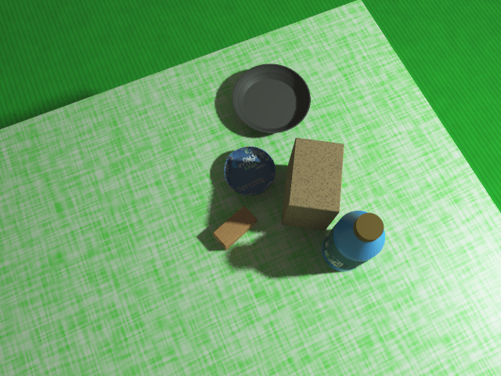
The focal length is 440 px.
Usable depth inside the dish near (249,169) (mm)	14
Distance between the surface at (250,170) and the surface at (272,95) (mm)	124
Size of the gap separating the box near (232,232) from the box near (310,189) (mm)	34
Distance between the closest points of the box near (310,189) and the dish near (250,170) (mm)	17
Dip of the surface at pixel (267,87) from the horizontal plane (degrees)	0
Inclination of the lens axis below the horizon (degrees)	71
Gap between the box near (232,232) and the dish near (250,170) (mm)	17
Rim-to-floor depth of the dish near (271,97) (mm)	17
